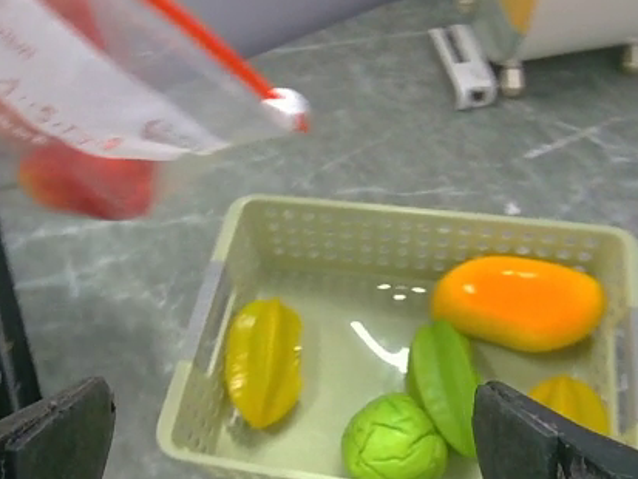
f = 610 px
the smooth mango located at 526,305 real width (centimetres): 7
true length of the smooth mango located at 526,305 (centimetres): 11
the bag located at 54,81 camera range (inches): 10
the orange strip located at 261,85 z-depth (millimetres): 242
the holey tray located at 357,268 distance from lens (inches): 20
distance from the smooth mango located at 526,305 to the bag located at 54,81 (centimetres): 33
